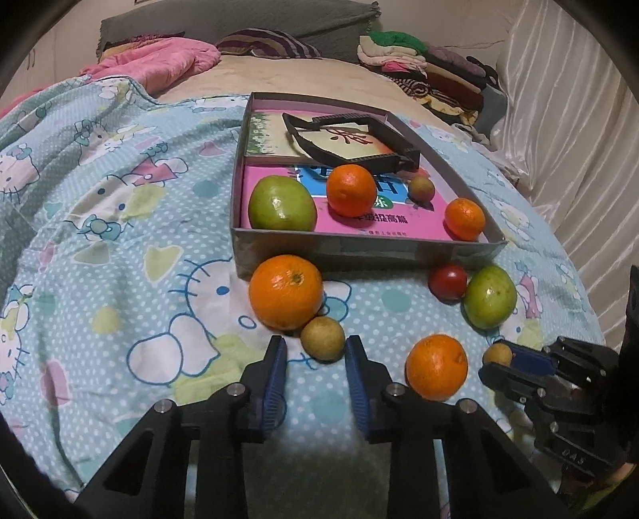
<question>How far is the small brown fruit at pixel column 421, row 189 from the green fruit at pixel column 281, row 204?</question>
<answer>About 15 cm.</answer>
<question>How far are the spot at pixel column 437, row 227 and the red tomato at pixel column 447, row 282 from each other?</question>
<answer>That's roughly 7 cm.</answer>
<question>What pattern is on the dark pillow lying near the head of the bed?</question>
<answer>Stripes</answer>
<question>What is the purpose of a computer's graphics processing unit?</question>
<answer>It performs many calculations in parallel, chiefly to render images and video.</answer>
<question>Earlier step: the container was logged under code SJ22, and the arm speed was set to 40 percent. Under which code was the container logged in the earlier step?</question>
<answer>SJ22</answer>
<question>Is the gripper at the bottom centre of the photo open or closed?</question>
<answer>It is open.</answer>
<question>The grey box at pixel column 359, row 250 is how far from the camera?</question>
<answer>Around 14 cm.</answer>
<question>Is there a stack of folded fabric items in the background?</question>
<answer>Yes, a stack of folded fabric items is visible in the background.</answer>
